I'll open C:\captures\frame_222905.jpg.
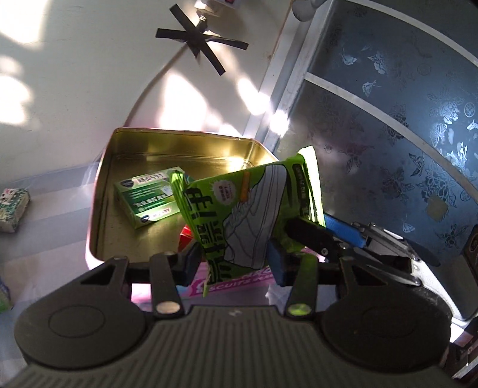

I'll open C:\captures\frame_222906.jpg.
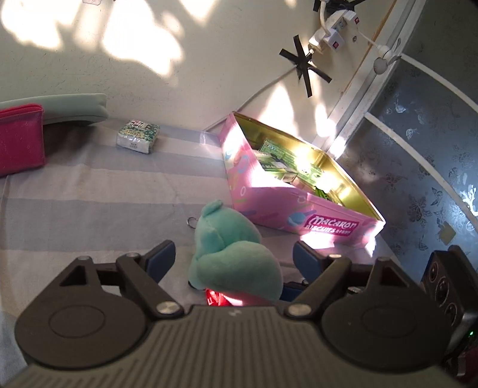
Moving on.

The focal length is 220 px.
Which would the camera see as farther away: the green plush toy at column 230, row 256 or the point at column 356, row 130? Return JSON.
{"value": "point at column 356, row 130"}
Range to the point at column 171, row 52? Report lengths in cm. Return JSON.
{"value_cm": 34.0}
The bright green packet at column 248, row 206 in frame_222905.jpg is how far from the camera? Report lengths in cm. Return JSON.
{"value_cm": 13.2}
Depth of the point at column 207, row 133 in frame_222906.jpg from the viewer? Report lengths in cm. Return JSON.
{"value_cm": 49.2}
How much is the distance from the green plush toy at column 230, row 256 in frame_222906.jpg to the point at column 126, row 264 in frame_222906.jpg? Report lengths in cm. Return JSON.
{"value_cm": 6.5}
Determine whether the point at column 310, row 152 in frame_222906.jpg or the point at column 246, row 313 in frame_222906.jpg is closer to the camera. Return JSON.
{"value": "point at column 246, row 313 in frame_222906.jpg"}
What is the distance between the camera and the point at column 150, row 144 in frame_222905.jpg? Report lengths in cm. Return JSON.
{"value_cm": 40.8}
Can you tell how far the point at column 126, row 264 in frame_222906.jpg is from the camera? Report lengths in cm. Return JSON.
{"value_cm": 8.2}
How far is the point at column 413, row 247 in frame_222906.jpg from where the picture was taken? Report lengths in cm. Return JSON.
{"value_cm": 50.8}
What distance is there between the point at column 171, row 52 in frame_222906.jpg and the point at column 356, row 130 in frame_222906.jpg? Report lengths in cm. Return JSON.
{"value_cm": 63.4}
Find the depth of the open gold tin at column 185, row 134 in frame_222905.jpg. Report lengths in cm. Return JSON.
{"value_cm": 42.4}
